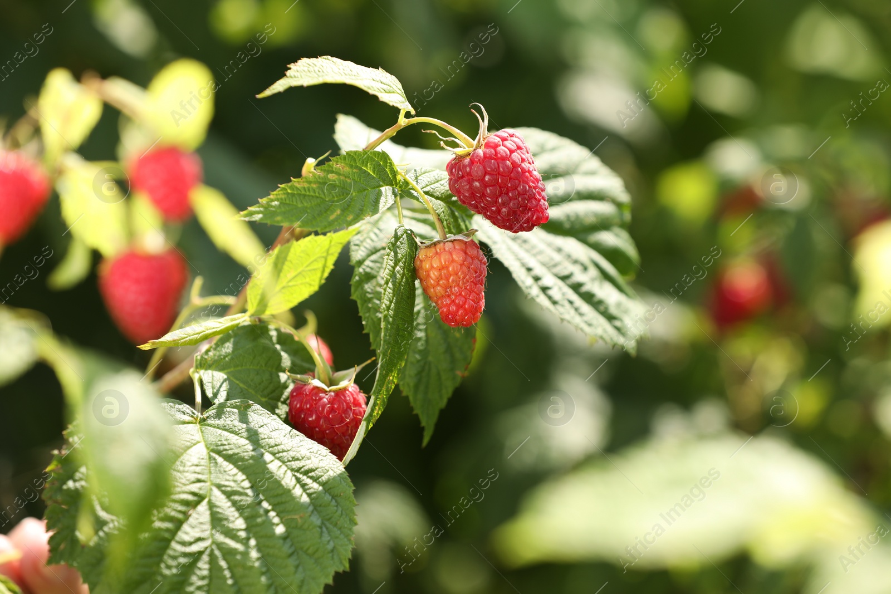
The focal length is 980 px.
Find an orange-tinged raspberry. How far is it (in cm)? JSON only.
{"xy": [454, 279], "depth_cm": 20.7}
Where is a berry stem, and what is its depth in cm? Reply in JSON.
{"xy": [418, 120], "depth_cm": 20.3}
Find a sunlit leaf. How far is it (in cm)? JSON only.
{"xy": [344, 75], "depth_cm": 20.3}
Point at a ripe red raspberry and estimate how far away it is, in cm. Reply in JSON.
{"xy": [500, 182], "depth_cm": 21.3}
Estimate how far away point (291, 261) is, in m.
0.225
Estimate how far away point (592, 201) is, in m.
0.284
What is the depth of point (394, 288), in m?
0.205
